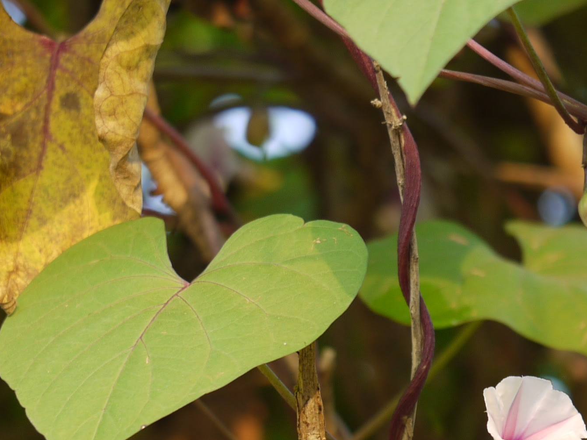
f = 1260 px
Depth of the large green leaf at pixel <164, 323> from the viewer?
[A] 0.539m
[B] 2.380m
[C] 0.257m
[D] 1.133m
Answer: [C]
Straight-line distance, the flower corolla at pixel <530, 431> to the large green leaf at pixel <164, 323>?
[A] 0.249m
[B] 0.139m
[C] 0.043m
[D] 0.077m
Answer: [D]
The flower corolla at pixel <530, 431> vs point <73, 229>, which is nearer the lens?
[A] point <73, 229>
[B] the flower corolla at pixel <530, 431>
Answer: [B]
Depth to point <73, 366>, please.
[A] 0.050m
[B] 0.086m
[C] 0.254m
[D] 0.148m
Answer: [C]
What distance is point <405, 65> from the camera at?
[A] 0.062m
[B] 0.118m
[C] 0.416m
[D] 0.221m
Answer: [D]
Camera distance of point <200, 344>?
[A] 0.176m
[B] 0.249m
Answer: [B]
